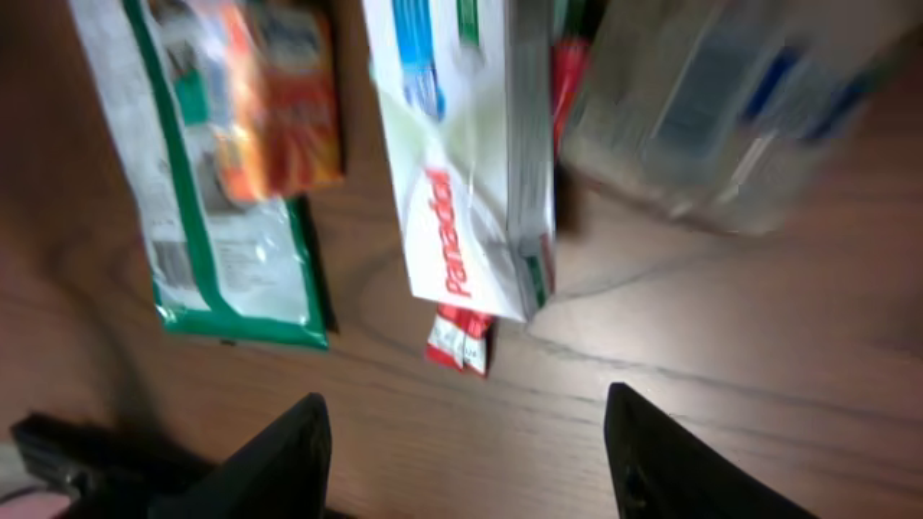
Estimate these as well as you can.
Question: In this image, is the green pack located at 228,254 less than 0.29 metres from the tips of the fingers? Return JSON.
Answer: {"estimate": true}

